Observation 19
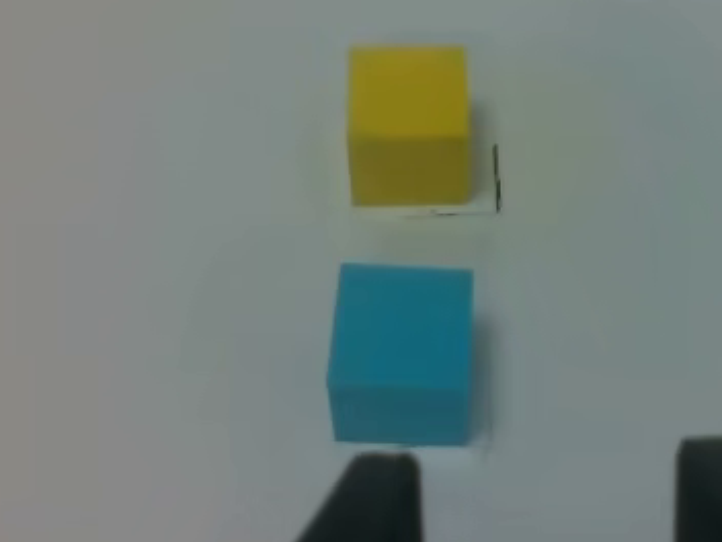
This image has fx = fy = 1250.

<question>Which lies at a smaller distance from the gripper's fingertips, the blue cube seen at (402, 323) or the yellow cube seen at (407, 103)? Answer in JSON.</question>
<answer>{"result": "blue cube"}</answer>
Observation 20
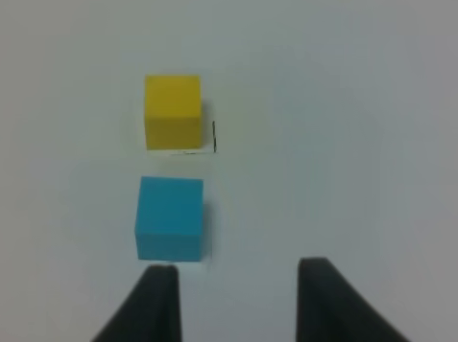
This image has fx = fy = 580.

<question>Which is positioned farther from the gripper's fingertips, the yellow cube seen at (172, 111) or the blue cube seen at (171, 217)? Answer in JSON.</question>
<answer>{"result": "yellow cube"}</answer>
